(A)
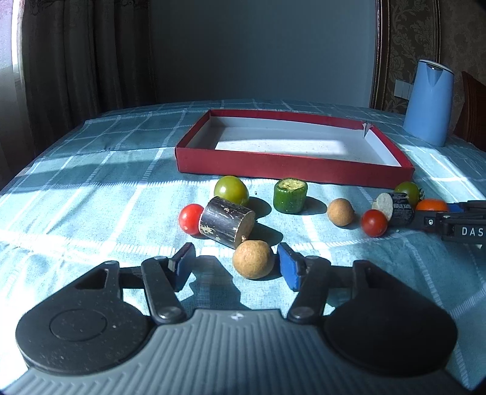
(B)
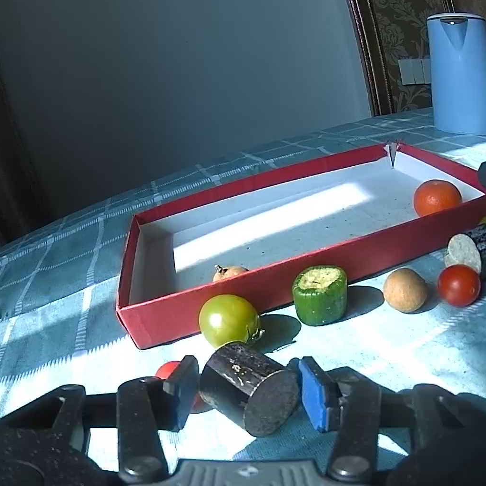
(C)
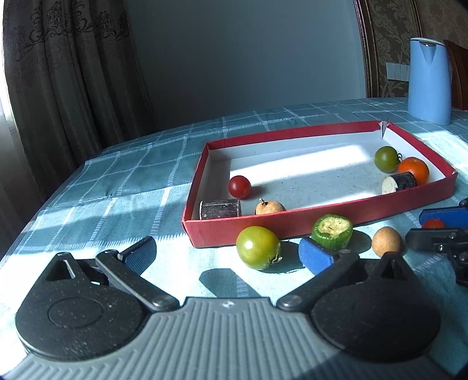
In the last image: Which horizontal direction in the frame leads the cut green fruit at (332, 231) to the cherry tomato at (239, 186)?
Left
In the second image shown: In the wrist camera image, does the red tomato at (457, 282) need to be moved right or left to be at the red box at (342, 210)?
Left
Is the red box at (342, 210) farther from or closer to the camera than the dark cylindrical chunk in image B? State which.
Farther
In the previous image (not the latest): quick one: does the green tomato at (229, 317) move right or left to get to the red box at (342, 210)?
Right
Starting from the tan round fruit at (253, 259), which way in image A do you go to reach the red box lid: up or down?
Up
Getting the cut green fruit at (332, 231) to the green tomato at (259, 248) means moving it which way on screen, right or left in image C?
Left
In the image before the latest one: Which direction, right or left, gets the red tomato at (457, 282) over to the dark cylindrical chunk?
Left
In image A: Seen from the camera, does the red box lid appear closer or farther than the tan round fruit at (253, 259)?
Farther
